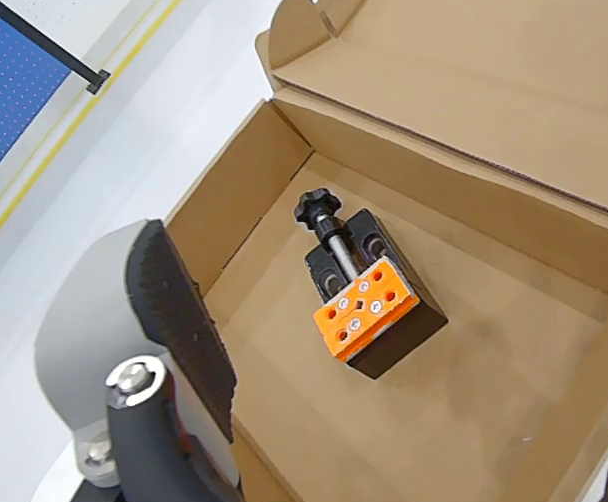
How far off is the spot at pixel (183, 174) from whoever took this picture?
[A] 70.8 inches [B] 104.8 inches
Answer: A
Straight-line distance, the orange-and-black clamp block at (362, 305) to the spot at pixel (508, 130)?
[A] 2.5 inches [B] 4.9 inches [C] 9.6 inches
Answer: B
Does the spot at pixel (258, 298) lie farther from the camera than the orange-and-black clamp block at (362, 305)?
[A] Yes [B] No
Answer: A
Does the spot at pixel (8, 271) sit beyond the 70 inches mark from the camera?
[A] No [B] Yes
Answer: B
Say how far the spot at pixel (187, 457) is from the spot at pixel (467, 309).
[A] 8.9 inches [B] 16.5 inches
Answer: A
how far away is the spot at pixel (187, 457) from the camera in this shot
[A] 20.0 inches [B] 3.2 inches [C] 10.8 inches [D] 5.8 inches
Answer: B
